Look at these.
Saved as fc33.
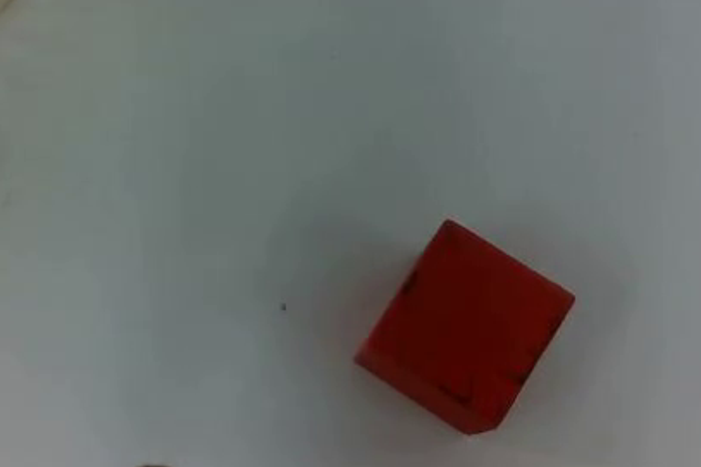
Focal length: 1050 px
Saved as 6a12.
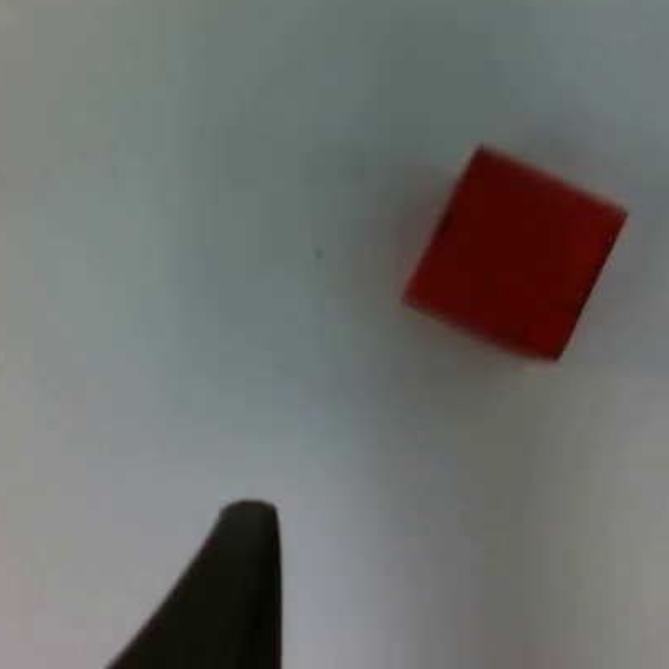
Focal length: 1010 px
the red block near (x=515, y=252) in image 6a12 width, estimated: 0.048 meters
